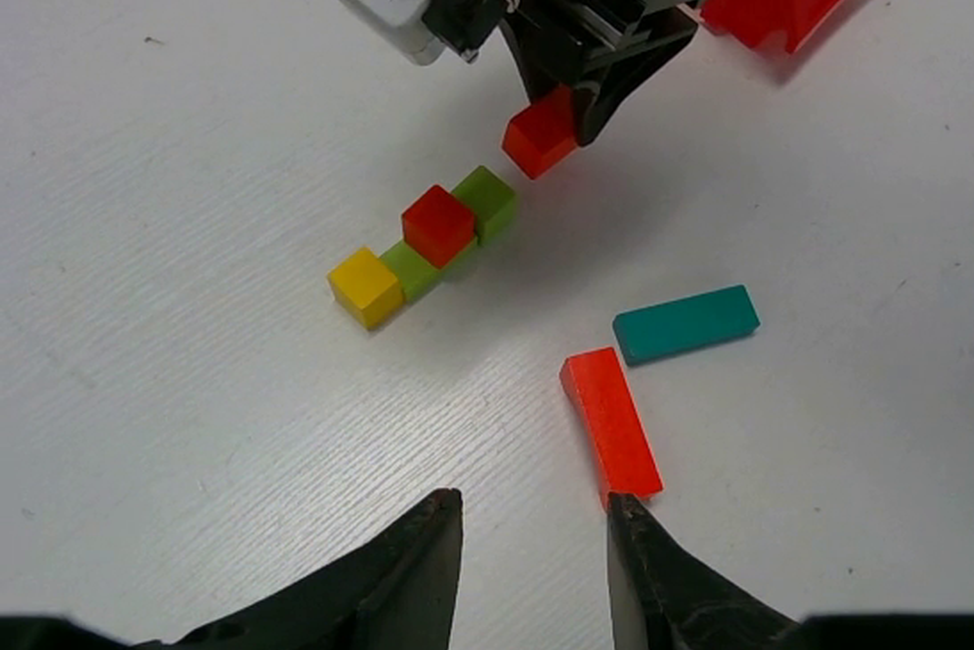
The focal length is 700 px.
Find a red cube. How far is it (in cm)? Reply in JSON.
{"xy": [437, 221], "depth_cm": 33.5}
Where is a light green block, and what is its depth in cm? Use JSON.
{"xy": [481, 191], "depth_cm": 35.5}
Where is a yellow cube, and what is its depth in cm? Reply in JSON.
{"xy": [365, 287], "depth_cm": 33.4}
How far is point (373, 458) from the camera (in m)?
0.337
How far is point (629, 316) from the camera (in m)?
0.365
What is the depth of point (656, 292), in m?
0.384
